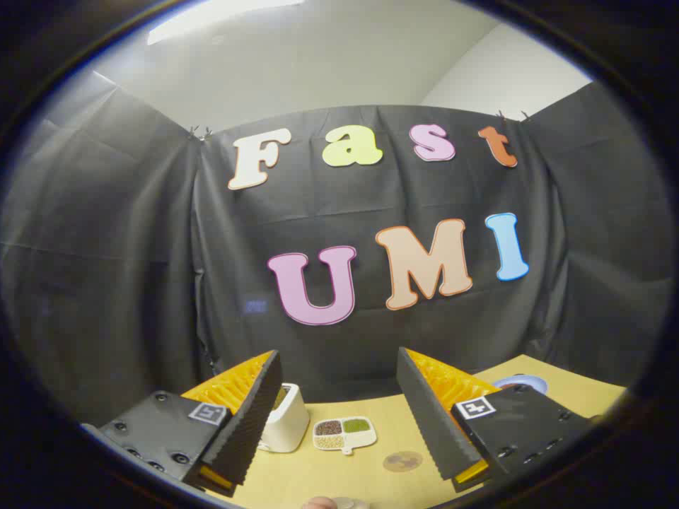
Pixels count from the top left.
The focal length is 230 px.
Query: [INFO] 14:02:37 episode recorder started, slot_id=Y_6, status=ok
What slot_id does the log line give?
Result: The log line gives the slot_id as Y_6.
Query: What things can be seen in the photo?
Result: Colourful letters, dark curtain, gripper jaws, white container, divided dish, round disc
Query: Need depth of the point seen at x=283, y=416 from the camera. Use inches. No need to be exact. Say it as you would aloud.
Result: fourteen inches
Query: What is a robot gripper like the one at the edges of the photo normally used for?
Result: It is used for grasping and holding objects.
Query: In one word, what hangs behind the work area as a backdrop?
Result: Curtain
